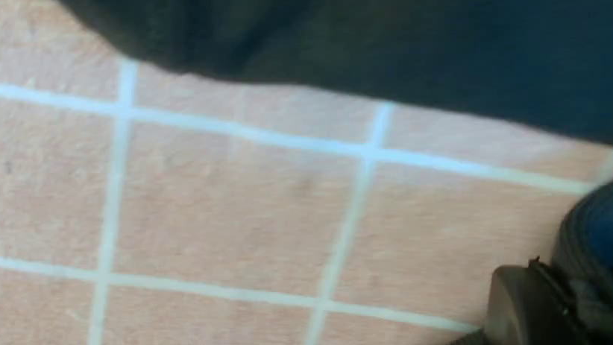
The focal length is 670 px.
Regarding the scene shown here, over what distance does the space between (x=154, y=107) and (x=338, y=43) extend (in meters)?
0.037

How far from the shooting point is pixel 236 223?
0.140 m

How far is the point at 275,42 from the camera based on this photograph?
11.0 centimetres

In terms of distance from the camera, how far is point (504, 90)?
0.397 feet

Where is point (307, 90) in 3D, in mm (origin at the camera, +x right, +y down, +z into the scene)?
(0, -15, 125)

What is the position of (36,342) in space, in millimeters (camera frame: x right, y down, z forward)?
(-60, 38, 153)

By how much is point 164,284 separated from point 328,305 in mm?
37

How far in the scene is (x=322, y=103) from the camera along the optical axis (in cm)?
12.6

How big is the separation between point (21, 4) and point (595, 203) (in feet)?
0.371

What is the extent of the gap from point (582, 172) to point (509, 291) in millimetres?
43

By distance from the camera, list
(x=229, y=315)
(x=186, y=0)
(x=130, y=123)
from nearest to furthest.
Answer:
(x=186, y=0) → (x=130, y=123) → (x=229, y=315)

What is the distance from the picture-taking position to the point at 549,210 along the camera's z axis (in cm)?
14.2

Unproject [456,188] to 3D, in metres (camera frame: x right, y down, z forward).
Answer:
(0.031, 0.003, 0.138)

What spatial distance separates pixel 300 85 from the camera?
0.399ft

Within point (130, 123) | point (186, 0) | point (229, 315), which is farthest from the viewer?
point (229, 315)

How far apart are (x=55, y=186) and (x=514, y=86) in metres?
0.089

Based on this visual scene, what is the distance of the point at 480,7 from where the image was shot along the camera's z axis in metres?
0.111

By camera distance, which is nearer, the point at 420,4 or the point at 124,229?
the point at 420,4

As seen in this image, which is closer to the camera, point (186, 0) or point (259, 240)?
point (186, 0)

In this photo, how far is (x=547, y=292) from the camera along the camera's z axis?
0.104 meters

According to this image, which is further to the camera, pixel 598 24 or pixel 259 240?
pixel 259 240

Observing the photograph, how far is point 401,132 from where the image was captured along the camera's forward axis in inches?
5.13
